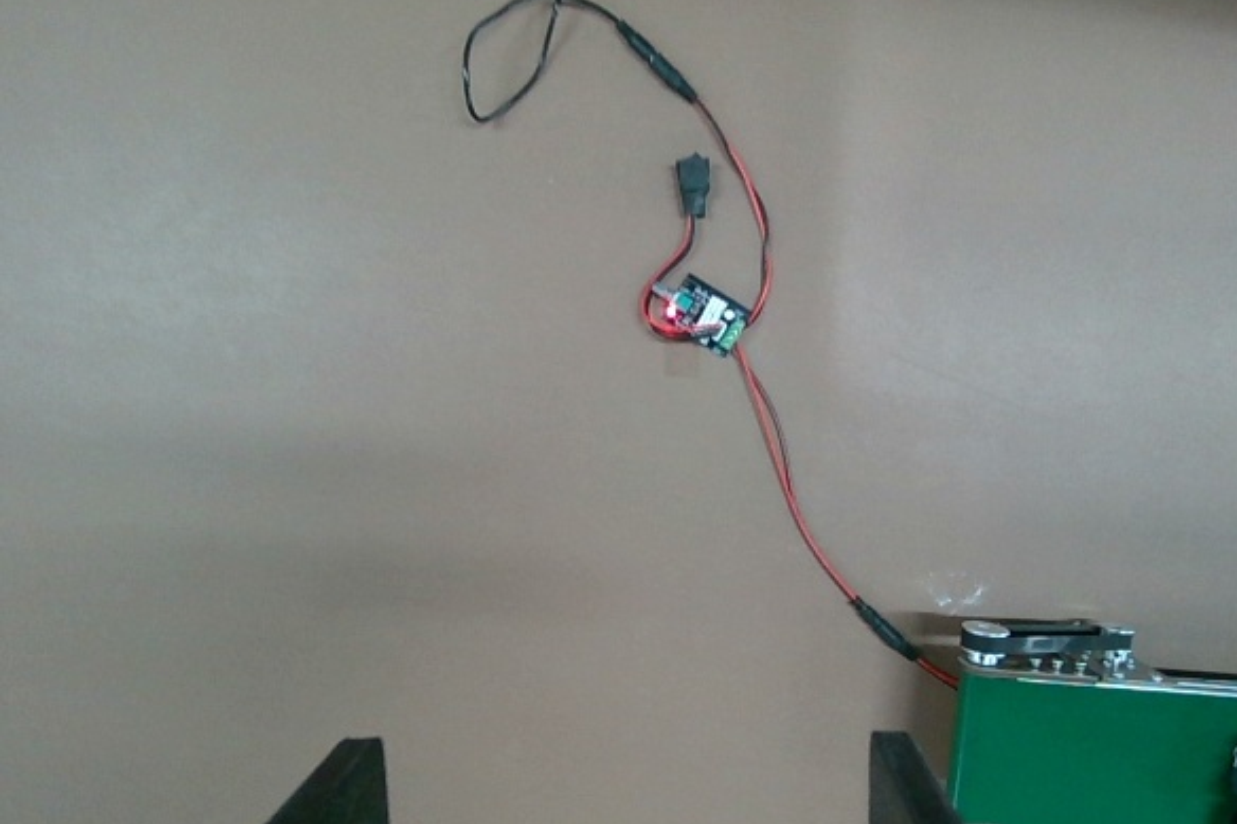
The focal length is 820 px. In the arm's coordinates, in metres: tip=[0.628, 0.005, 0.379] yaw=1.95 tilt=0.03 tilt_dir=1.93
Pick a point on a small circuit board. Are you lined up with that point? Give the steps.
Small circuit board: pixel (700, 314)
Going straight down, the gripper lands at: (654, 485)
Offset right in the picture ≈ 0.032 m
Offset up in the picture ≈ 0.112 m
Picture right, in the arm's axes = (cos(yaw), sin(yaw)) = (cos(1.95), sin(1.95)) = (-0.370, 0.929)
Picture up, in the arm's axes = (-sin(yaw), cos(yaw)) = (-0.929, -0.370)
Move = offset right · picture right + offset up · picture up = 0.032 · (-0.370, 0.929) + 0.112 · (-0.929, -0.370) = (-0.116, -0.012) m
Target = tip + move = (0.628, 0.005) + (-0.116, -0.012) = (0.512, -0.007) m
Distance to move = √((-0.116)² + (-0.012)²) = 0.117 m
Lined up (within 0.02 m)? 0.117 ≥ 0.02, so no
